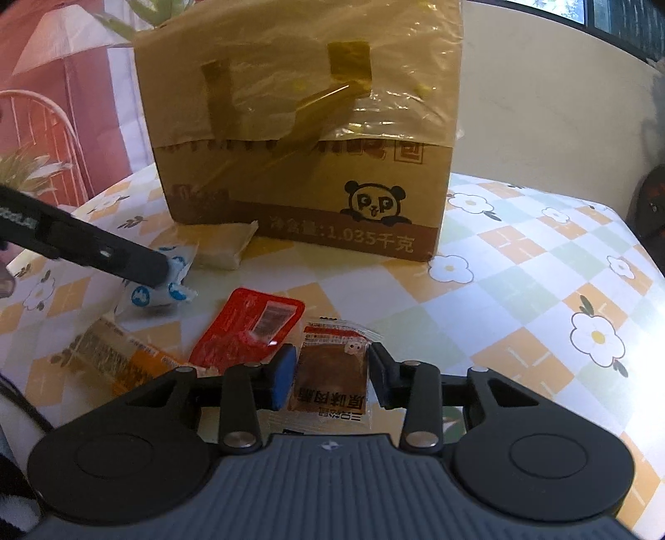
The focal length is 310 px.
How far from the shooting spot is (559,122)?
3.222 ft

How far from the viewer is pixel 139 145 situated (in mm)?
562

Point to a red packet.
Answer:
(249, 328)

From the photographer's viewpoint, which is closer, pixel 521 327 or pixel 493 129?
pixel 521 327

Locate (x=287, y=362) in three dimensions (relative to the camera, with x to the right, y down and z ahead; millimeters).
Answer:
(-15, 32, 113)

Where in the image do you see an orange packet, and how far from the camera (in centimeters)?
(121,362), 14.6 centimeters

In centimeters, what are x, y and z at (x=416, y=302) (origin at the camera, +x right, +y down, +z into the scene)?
(6.1, 1.9, 21.3)

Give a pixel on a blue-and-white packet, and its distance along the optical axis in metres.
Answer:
(166,287), 0.203 metres

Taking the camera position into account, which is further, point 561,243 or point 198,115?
point 561,243

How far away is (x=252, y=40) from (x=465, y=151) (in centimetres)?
133.0

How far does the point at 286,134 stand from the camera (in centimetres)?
19.0

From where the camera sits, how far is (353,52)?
0.528ft

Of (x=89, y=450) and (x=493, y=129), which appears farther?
(x=493, y=129)

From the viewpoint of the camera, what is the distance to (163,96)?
0.225 m

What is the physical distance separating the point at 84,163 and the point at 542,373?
29.26 inches

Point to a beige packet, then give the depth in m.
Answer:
(225, 245), 0.253 m

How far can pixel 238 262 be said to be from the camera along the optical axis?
253mm

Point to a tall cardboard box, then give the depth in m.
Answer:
[308, 146], 0.207 m

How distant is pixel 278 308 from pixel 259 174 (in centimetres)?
11.5

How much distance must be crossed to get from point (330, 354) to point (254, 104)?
18.5 centimetres

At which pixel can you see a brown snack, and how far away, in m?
[333,370], 0.131 m

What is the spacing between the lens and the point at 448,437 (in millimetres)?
124

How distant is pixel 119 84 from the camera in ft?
1.470
